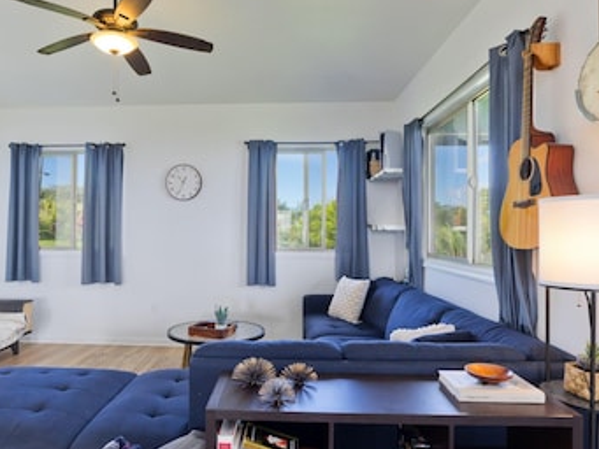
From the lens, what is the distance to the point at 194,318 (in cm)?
469

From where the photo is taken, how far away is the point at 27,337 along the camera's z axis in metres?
4.60

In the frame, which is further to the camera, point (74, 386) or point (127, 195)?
point (127, 195)

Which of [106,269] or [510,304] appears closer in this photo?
[510,304]

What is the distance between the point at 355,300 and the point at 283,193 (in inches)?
56.9

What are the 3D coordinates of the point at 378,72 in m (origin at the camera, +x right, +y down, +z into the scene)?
(0.67, -1.34, 4.07)

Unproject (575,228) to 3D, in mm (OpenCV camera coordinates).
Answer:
(779, 15, 1356)

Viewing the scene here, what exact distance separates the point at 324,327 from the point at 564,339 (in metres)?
2.02

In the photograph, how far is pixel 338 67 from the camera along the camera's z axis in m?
4.00

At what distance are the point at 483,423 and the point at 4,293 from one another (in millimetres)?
5112

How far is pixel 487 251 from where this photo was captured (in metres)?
2.90

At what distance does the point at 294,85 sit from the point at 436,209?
69.7 inches

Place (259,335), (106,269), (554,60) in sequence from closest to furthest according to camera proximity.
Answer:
1. (554,60)
2. (259,335)
3. (106,269)

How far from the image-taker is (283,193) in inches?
191

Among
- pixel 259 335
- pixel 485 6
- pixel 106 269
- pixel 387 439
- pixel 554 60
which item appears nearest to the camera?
pixel 387 439

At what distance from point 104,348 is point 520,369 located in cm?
403

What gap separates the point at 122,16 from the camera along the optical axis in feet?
8.01

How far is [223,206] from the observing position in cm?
474

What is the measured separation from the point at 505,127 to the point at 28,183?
182 inches

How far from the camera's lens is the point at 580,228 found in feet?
4.42

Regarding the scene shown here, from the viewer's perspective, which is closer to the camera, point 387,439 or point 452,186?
point 387,439

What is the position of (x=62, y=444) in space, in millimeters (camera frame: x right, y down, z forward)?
(-915, 847, 1637)

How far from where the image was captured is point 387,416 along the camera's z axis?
1234mm
